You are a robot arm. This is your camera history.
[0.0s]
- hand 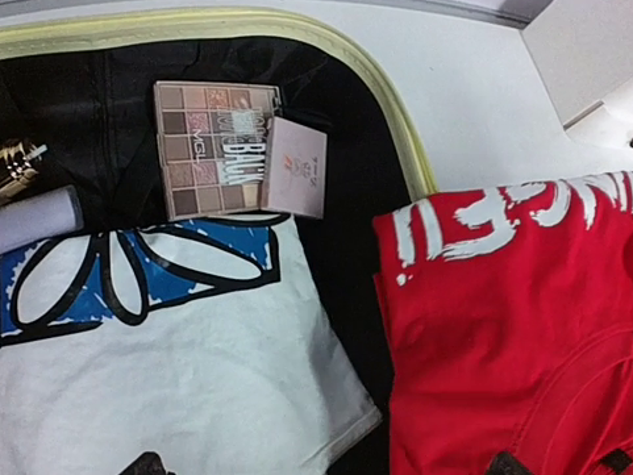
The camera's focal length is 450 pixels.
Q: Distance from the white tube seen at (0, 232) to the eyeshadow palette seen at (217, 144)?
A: 16.5 cm.
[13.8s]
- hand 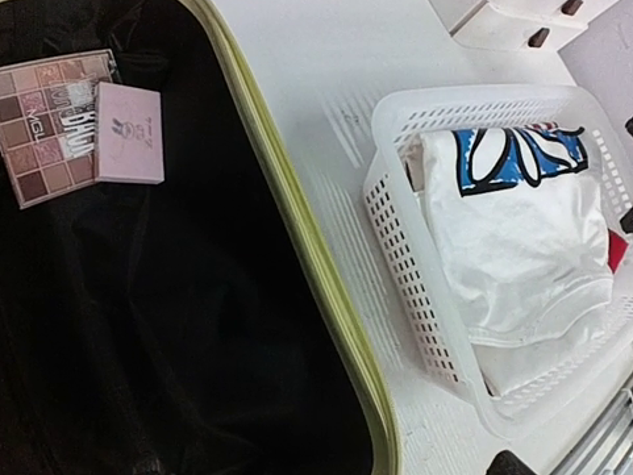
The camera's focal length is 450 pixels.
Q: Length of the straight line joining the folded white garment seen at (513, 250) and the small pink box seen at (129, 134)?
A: 32.8 cm.
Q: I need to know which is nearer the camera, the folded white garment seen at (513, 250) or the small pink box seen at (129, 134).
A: The small pink box.
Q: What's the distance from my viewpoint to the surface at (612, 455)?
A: 42.8 cm.
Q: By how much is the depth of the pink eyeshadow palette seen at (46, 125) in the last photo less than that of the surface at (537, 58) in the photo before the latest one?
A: 29.9 cm.
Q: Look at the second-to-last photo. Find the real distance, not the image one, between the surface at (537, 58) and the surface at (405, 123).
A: 42.0 cm.
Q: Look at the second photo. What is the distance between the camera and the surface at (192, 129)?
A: 29.9 cm.
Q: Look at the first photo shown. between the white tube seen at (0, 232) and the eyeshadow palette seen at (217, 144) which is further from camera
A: The eyeshadow palette.
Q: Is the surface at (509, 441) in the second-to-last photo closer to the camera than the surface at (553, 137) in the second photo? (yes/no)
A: Yes.
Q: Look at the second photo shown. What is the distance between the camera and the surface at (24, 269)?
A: 26.3 cm.
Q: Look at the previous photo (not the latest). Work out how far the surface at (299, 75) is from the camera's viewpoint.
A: 34.0 cm.
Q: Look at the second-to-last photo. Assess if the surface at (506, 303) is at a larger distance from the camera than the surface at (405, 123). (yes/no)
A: No.
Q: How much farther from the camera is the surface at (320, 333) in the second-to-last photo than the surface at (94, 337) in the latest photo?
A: 5.4 cm.
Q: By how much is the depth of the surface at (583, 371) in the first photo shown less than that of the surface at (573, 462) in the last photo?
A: 16.9 cm.
